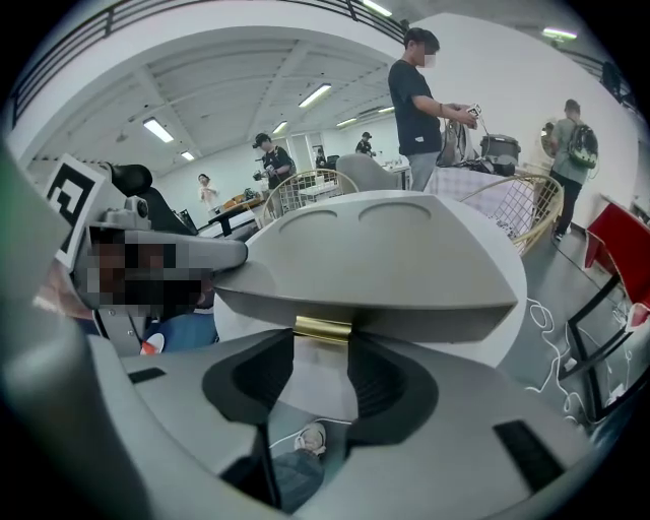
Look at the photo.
The brass drawer handle seen at (x=324, y=327) lies at roughly 10.3 cm from the camera.
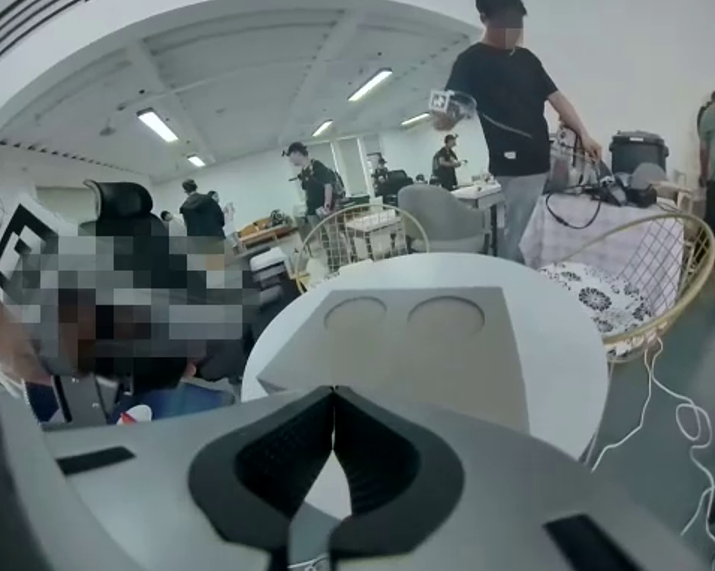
The box seen at (x=439, y=341) lies at roughly 20.7 cm from the camera.
